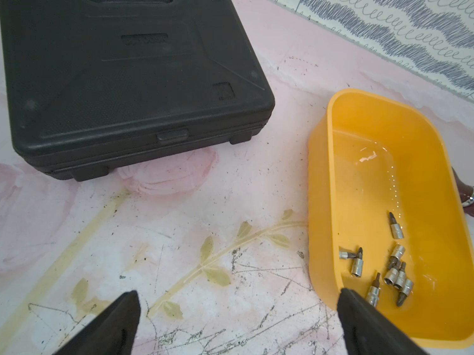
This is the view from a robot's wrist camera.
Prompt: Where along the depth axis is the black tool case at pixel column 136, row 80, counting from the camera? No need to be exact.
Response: 190 millimetres

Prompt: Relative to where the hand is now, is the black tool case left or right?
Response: left

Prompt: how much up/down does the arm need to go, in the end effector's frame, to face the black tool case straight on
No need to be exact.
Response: up 79 millimetres

